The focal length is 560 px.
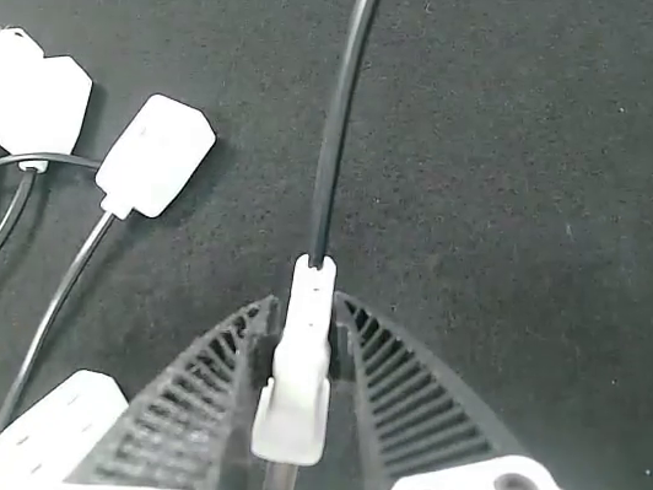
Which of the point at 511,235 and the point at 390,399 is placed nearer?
the point at 390,399

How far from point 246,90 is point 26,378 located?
0.156m

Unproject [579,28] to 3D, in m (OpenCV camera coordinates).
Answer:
(0.111, -0.095, 0.242)

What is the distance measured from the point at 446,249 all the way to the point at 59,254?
16.8cm

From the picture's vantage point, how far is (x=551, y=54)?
240 mm

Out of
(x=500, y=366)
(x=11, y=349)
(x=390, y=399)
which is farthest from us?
(x=11, y=349)

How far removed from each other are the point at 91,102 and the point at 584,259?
238 mm

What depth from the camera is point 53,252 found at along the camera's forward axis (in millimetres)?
251

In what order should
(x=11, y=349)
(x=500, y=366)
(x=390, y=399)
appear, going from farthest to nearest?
(x=11, y=349)
(x=500, y=366)
(x=390, y=399)

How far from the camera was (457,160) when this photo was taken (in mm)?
229

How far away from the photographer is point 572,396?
0.188 metres

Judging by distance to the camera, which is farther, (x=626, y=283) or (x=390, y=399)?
(x=626, y=283)

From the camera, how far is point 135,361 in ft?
0.735

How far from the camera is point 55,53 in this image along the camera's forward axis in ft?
0.979

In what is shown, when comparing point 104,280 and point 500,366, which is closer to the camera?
point 500,366

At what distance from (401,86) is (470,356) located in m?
0.123

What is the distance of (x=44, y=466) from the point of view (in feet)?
0.653

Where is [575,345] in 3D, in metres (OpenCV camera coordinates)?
(0.087, 0.035, 0.194)

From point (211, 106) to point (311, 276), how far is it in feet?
0.540

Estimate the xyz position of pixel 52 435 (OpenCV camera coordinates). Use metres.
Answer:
(-0.097, 0.068, 0.202)

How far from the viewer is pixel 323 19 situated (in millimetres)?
272

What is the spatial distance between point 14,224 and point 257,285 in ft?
0.383

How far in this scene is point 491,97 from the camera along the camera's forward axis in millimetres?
237
